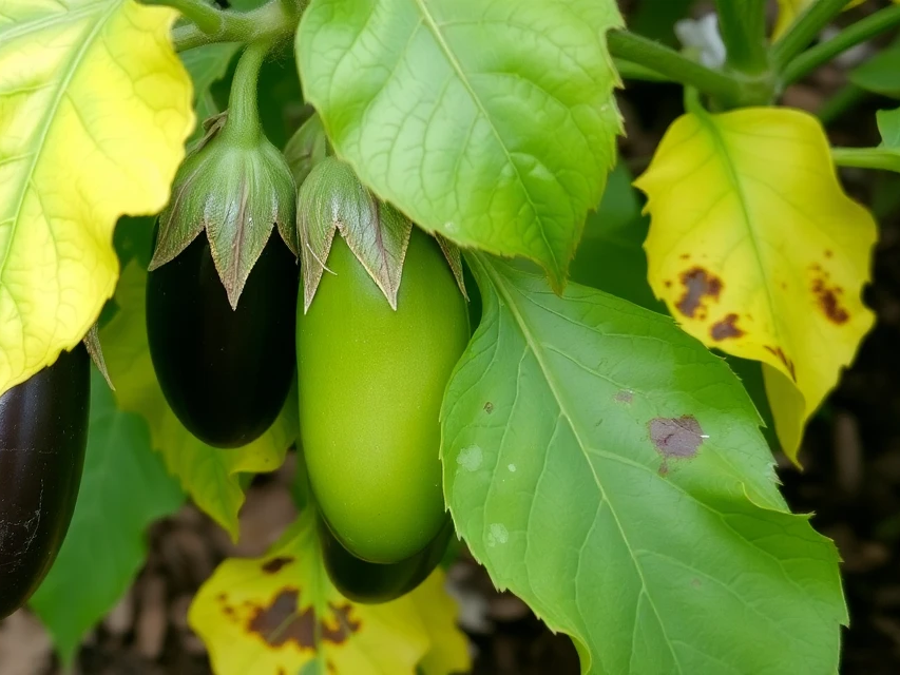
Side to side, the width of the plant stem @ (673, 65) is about 1.0 cm.
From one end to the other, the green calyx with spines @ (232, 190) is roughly 8.5 cm.
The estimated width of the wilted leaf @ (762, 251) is 8.5 cm.
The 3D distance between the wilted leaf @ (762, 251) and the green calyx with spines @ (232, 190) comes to 21.5 cm.
